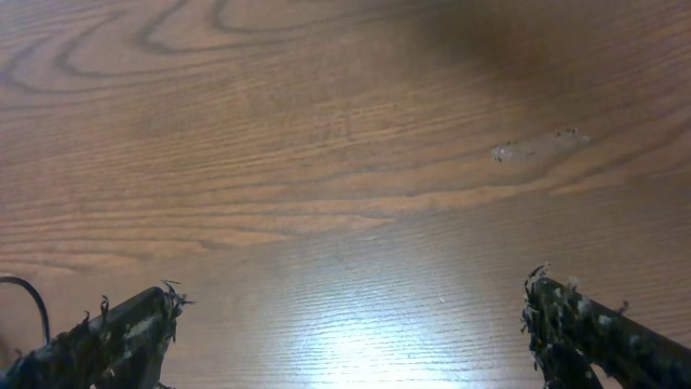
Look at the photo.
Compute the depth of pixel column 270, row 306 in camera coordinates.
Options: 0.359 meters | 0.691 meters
0.359 meters
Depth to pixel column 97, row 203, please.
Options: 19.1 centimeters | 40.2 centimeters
40.2 centimeters
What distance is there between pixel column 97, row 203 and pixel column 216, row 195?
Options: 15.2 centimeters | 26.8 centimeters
15.2 centimeters
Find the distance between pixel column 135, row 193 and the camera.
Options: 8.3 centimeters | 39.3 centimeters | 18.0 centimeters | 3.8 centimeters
39.3 centimeters
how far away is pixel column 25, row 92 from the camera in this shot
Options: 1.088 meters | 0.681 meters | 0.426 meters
0.426 meters
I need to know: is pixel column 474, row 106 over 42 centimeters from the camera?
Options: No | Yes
No
